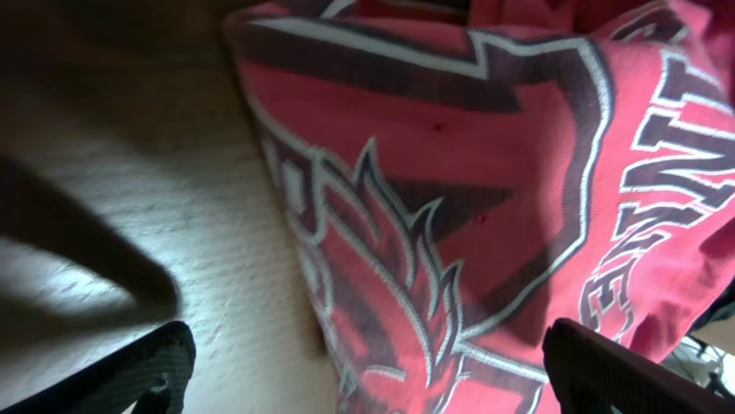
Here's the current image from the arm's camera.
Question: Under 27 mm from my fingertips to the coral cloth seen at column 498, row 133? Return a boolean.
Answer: False

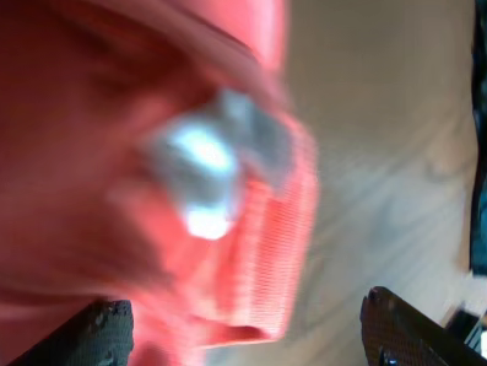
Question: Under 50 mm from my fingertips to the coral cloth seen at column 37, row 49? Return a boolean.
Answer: False

